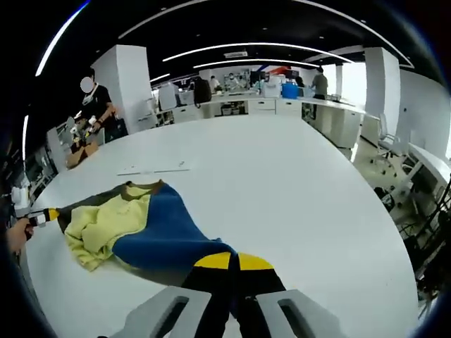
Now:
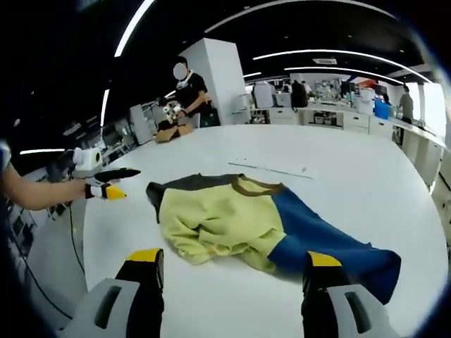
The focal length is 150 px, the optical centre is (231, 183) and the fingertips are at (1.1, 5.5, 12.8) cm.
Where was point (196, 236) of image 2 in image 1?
[83, 246]
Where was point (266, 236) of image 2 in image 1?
[120, 236]
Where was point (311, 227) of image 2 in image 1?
[169, 221]
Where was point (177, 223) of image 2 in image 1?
[69, 238]
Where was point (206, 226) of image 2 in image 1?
[83, 235]
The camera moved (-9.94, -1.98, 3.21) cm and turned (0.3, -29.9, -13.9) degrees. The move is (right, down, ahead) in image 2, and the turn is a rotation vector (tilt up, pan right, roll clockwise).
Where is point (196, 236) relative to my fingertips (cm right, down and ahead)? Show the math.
Match in image 1: (83, 246)
Lens distortion: too large to triangulate
Estimated depth ≈ 22.8 cm
Right of the camera ≈ -5.6 cm
Down from the camera ≈ 8.7 cm
Offset = (right, down, depth) − fingertips = (-5.6, 8.7, 22.8) − (1.1, 5.5, 12.8) = (-6.7, 3.2, 10.0) cm
Is that point where the fingertips would close? no
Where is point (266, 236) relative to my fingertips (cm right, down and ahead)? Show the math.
Match in image 1: (120, 236)
Lens distortion: too large to triangulate
Estimated depth ≈ 18.6 cm
Right of the camera ≈ 4.7 cm
Down from the camera ≈ 7.1 cm
Offset = (right, down, depth) − fingertips = (4.7, 7.1, 18.6) − (1.1, 5.5, 12.8) = (3.6, 1.6, 5.8) cm
Is that point where the fingertips would close? no
